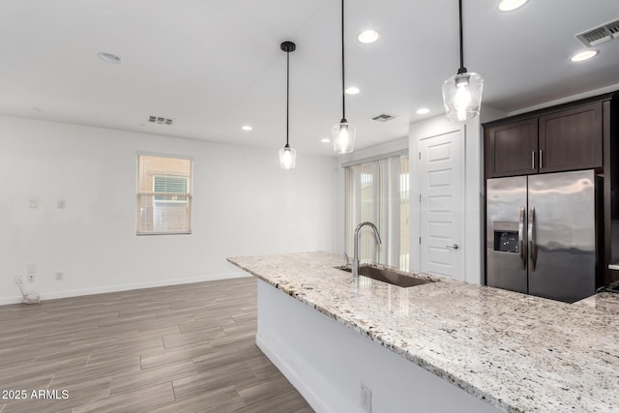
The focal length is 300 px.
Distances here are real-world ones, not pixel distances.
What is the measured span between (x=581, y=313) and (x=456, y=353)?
758mm

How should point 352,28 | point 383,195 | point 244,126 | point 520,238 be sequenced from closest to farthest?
point 352,28
point 520,238
point 244,126
point 383,195

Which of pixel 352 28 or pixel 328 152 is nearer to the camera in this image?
pixel 352 28

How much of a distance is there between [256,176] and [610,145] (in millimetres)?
5119

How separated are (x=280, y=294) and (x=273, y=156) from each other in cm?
417

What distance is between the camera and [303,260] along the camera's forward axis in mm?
2652

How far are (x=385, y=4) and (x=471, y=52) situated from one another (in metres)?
1.02

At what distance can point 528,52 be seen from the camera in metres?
2.43

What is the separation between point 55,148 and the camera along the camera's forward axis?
447 cm

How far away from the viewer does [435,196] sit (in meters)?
4.00

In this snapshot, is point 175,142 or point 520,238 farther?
point 175,142

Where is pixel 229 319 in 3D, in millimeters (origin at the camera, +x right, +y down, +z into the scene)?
(-968, 1372, 3648)

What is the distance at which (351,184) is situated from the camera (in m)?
6.69

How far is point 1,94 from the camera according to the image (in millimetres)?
3387

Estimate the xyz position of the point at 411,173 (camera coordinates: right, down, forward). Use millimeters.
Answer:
(1476, -476, 4352)

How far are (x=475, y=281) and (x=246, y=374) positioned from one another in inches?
107

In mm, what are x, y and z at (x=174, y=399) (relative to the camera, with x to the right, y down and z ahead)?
(-955, 1369, 2129)

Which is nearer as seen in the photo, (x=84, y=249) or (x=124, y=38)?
(x=124, y=38)

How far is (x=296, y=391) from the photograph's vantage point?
221 cm

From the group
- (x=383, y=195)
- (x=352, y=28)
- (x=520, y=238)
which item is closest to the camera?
(x=352, y=28)

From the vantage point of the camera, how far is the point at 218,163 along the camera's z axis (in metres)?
5.74

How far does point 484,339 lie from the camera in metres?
1.03

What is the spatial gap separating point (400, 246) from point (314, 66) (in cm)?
367
